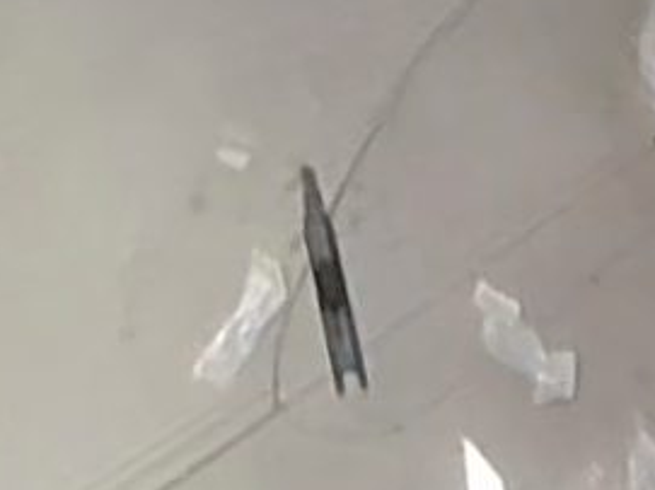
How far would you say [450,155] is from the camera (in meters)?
1.02

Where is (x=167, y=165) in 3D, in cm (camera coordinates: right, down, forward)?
(-10.1, -5.0, 105.5)

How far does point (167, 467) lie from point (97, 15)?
13.39 inches

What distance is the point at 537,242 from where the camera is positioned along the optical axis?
977 millimetres

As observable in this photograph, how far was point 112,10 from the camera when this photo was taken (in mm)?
1128

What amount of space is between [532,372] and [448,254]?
9.8 centimetres

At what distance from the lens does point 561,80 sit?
1.03m

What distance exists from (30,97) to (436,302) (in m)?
0.31

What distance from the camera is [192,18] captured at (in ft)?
3.66

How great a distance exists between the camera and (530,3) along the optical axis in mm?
1073

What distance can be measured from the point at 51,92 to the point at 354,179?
0.22 meters

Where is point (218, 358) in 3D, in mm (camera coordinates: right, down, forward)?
(-64, 68, 969)

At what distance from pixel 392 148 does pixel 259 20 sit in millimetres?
141

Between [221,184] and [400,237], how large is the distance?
0.407 feet

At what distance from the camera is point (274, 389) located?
958mm

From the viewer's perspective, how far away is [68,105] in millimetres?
1089

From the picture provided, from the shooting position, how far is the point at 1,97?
3.605 feet

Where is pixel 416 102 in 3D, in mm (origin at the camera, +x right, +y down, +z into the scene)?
(58, -92, 1053)
